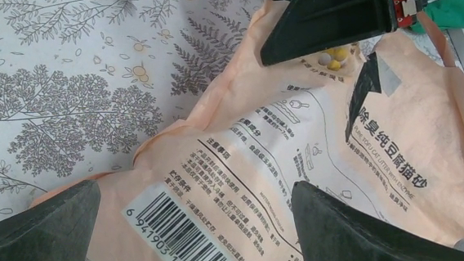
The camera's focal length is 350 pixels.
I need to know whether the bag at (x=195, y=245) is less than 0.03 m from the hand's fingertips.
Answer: No.
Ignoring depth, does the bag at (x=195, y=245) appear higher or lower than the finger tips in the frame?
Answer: Lower.
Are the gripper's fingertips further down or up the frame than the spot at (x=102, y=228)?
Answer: Up.
